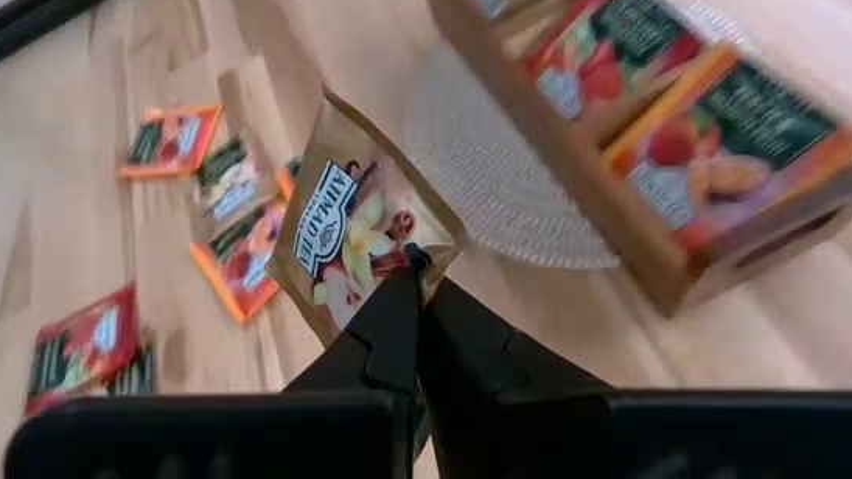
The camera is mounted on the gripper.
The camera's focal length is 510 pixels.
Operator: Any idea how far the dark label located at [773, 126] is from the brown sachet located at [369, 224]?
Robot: About 16.5 cm.
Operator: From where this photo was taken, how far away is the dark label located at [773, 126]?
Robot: About 18.5 cm.
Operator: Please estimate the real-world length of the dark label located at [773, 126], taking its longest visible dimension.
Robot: About 4.1 cm.
